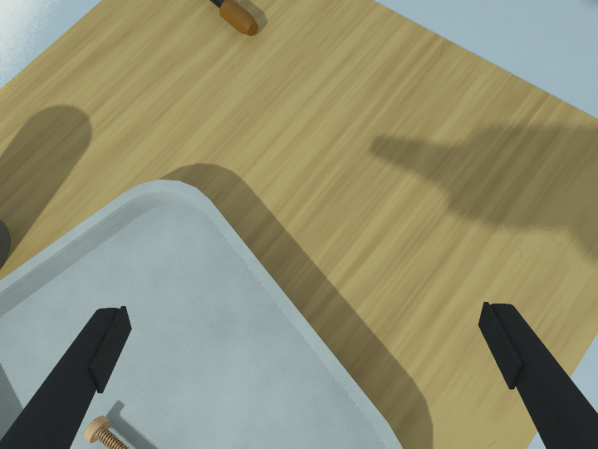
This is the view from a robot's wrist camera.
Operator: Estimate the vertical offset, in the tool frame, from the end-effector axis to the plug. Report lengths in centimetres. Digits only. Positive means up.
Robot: +4.5
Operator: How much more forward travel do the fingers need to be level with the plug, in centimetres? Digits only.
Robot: 22.3
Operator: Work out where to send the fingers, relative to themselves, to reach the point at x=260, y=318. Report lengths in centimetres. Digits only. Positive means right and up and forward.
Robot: [-2.1, -7.8, +8.5]
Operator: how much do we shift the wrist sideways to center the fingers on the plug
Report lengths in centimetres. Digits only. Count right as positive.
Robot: -4.0
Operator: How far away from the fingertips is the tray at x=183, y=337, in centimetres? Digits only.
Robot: 13.2
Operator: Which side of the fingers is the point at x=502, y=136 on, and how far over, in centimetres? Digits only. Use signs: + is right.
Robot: +11.1
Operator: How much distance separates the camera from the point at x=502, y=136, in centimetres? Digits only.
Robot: 25.2
